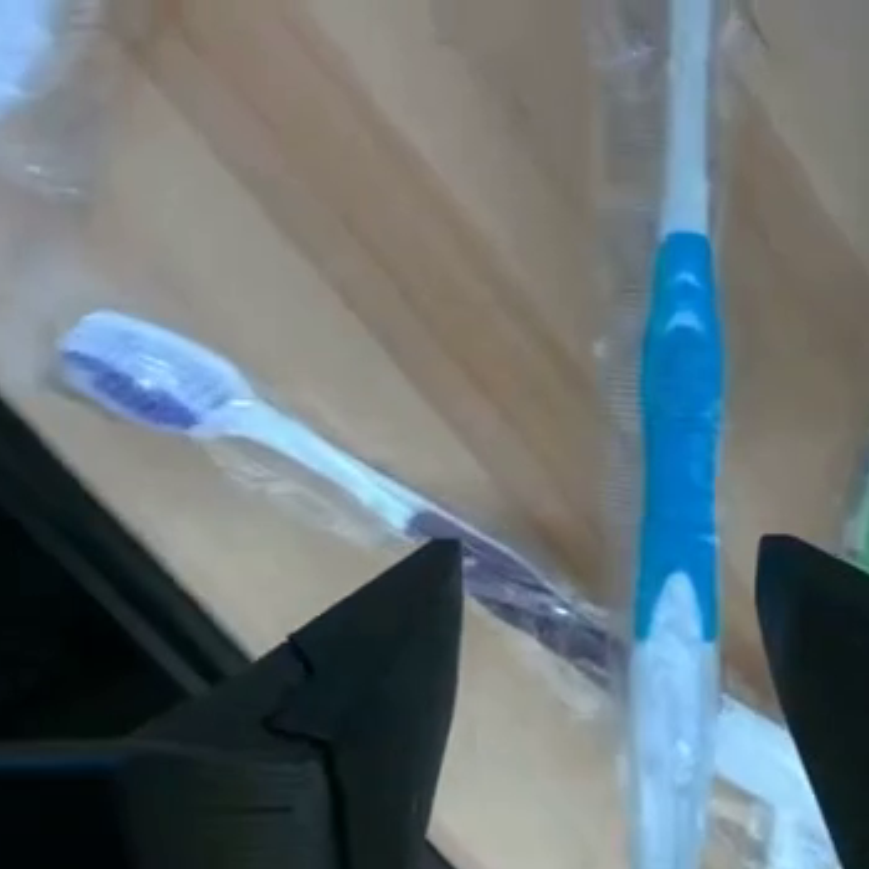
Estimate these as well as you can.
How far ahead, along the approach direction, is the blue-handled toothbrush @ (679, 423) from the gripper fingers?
Close to 1.3 cm.
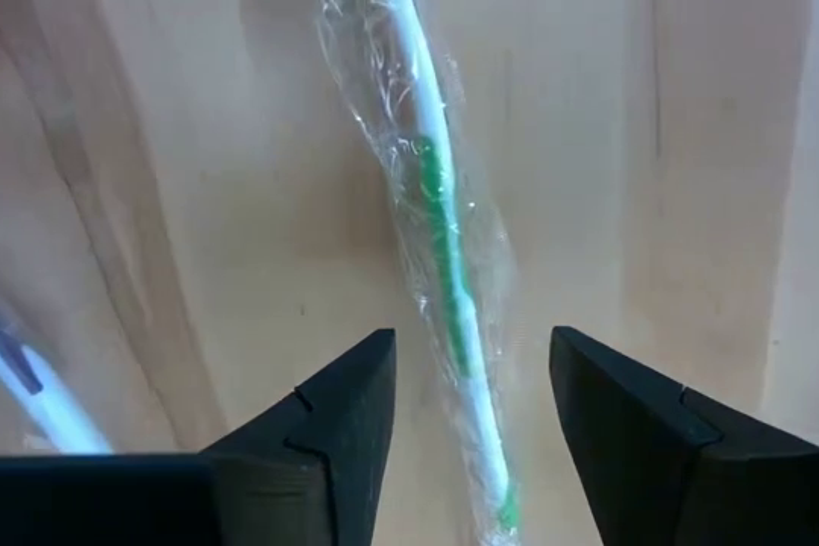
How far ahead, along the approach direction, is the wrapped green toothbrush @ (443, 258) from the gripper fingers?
Close to 2.4 cm.
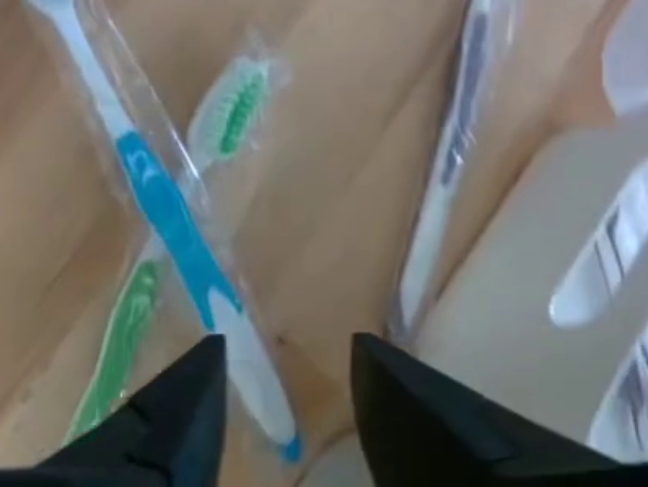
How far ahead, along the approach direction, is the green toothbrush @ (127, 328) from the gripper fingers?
Close to 4.7 cm.
